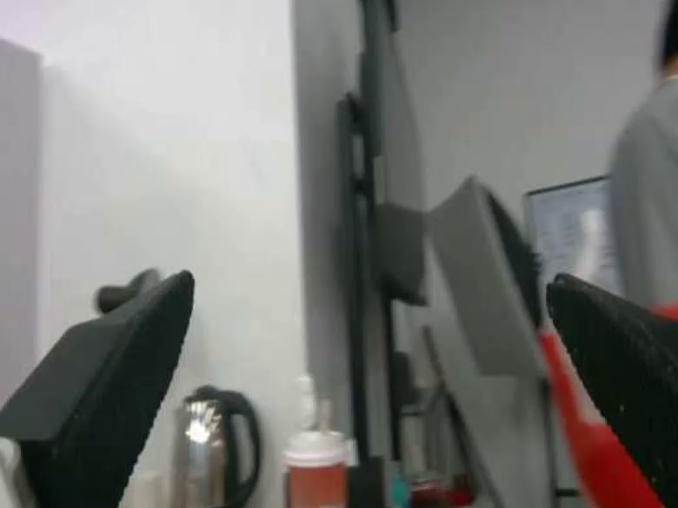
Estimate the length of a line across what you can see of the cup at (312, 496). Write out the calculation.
True span ≈ 7.3 cm
Edges: (289, 497), (346, 495)
Span in the image = √((346 − 289)² + (497 − 495)²) = 57 px
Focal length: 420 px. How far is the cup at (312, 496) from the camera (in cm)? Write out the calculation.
Depth = focal length × true span / span in the image = 420 × 7.3 / 57 = 53.8 cm
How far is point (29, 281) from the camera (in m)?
1.240
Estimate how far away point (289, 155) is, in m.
1.056
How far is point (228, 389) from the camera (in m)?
1.063
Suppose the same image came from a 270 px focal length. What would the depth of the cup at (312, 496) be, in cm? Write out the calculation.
Depth = focal length × true span / span in the image = 270 × 7.3 / 57 = 34.6 cm
